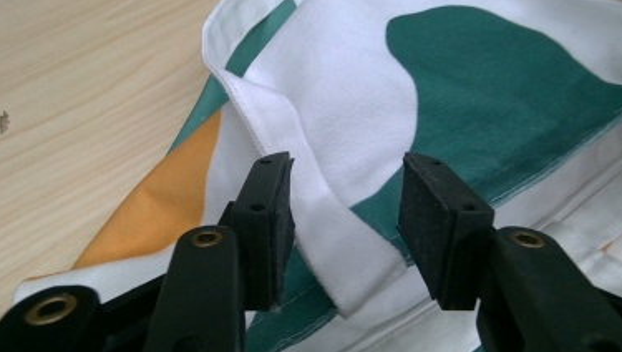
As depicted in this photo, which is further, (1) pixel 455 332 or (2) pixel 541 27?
(2) pixel 541 27

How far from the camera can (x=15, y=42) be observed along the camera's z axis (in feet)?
0.846

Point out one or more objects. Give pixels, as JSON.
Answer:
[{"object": "tote bag", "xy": [435, 92]}]

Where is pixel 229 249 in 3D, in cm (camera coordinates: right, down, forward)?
(-1.6, 1.4, 7.0)

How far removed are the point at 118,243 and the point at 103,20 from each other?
179 mm

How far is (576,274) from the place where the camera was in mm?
61

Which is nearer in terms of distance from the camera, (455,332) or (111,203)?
(455,332)

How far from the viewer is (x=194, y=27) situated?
27.4 cm

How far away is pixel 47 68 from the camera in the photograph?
0.826ft

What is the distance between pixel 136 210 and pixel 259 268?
0.134 m

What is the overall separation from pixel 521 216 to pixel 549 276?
0.168 meters

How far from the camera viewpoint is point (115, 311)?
66 millimetres

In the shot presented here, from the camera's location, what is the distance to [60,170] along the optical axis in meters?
0.225

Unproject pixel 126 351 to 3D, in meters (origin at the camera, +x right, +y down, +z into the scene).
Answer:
(-0.033, 0.031, 0.064)

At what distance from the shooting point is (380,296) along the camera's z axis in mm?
191

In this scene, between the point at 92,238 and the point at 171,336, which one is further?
the point at 92,238

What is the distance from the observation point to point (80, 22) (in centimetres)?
26.8
